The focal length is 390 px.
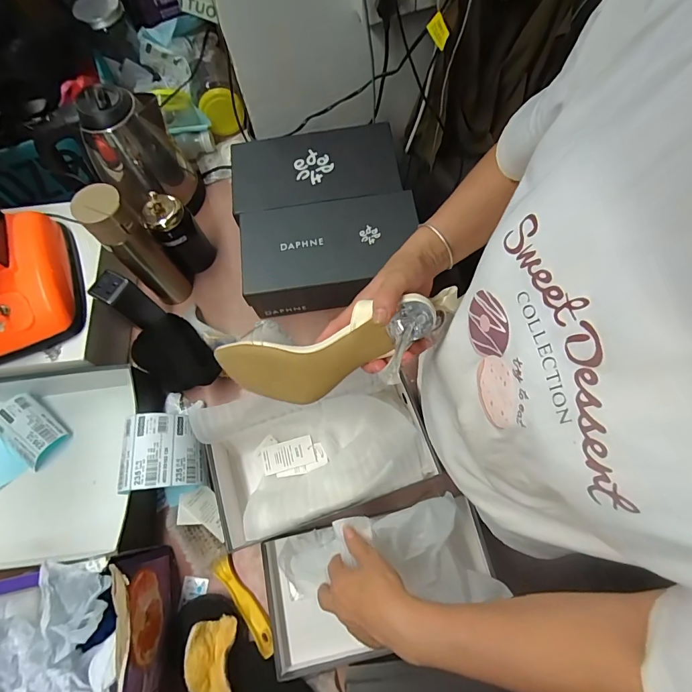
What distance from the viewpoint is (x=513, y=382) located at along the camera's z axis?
0.955 feet

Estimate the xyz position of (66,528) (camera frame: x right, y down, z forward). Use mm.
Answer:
(-431, 282, 599)

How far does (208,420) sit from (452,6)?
2.270ft

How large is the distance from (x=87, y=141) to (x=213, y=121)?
244mm

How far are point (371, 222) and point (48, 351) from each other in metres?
0.525

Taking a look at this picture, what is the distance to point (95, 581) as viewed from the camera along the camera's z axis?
17.18 inches

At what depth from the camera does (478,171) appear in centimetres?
41.8

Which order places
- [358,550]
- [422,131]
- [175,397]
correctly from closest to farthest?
[358,550] → [175,397] → [422,131]

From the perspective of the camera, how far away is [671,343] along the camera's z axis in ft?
0.624

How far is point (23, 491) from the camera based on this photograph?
1.995 feet

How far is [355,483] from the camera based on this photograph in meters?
0.511

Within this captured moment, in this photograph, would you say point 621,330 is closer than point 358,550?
Yes

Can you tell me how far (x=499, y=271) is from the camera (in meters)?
0.293

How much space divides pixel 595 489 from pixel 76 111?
78.3cm

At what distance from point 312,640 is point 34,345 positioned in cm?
56.9

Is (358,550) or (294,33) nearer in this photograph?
(358,550)

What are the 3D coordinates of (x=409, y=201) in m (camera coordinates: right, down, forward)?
(0.105, -0.240, 0.644)

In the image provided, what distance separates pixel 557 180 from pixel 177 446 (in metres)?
0.542

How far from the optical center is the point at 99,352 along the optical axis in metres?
0.675

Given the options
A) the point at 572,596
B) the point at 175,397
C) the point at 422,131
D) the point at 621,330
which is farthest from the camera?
the point at 422,131

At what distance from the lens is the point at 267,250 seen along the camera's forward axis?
632 mm

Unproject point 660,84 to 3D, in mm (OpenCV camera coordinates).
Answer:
(161, -134, 199)

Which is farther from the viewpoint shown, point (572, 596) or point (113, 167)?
point (113, 167)
